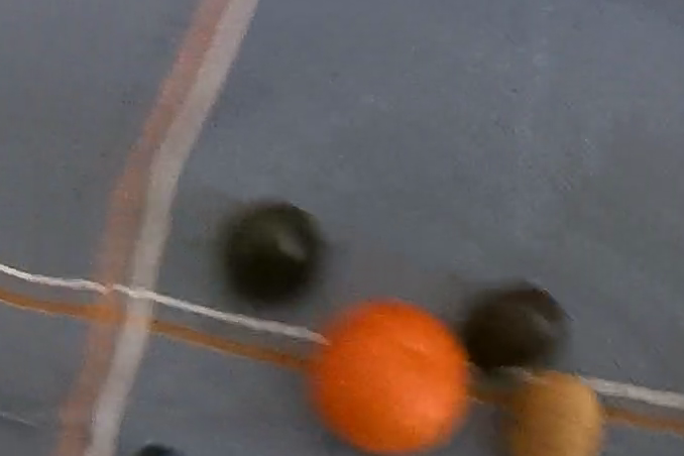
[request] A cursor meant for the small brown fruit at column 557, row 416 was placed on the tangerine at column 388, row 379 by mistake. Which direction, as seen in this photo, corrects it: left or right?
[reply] Right.
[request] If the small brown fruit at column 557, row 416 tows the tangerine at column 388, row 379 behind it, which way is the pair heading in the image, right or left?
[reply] Right.
